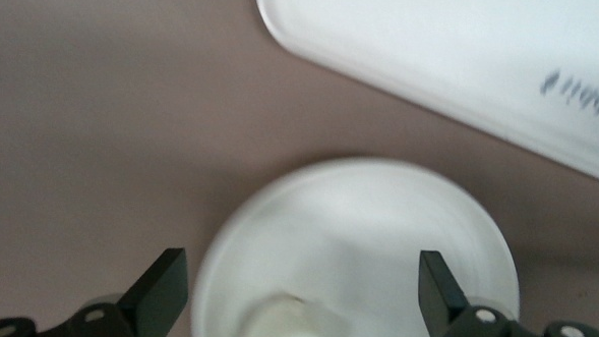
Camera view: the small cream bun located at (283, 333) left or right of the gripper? left
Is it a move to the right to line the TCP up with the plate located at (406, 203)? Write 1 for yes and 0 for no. 1
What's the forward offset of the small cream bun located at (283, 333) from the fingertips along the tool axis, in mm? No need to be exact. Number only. 67
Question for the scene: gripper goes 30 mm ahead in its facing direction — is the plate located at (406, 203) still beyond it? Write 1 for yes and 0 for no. 1
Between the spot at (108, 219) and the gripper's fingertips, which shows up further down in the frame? the gripper's fingertips
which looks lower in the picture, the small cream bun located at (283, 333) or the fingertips the small cream bun located at (283, 333)
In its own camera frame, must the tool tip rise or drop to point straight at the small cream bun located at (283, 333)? down
